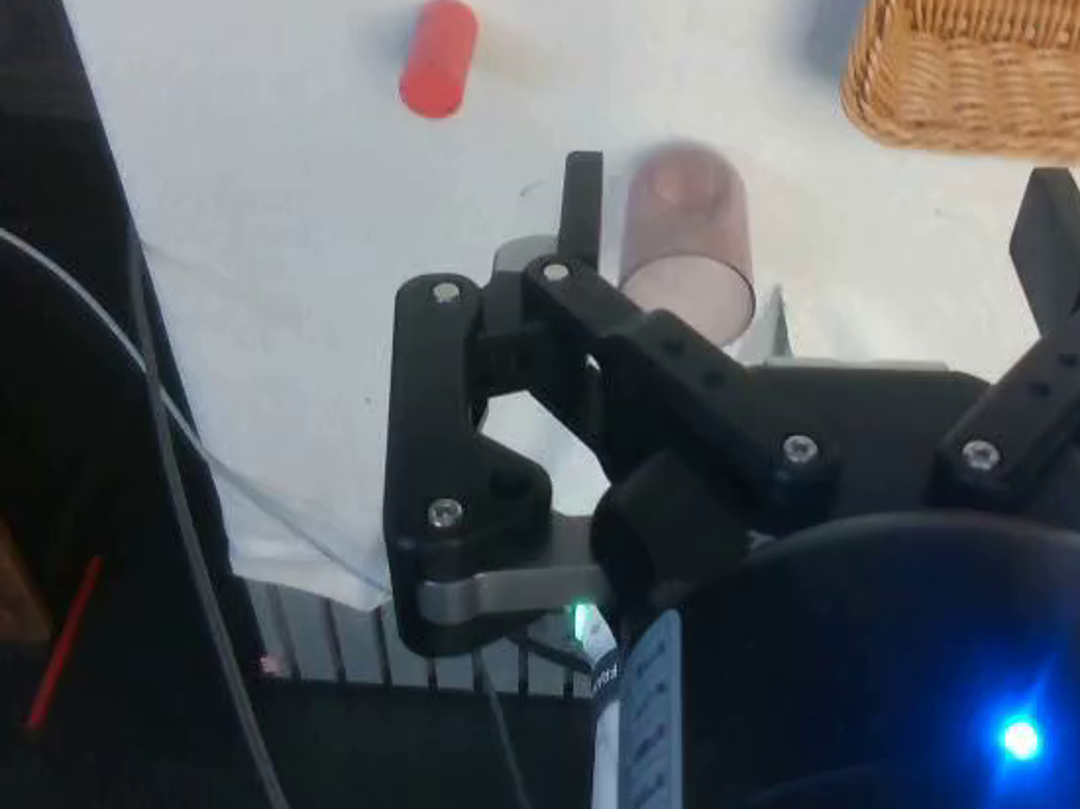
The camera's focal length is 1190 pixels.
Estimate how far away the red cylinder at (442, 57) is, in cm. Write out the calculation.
Real size ≈ 2.7 cm
Opposite edges: (409, 50), (469, 64)
Size in pixels = sqrt((469 - 409)^2 + (64 - 50)^2) = 62 px
Depth = focal length * real size / size in pixels = 1190 * 2.7 / 62 = 51.8 cm
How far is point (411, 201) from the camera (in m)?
0.670
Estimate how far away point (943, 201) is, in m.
0.654
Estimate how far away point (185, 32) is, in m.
0.600
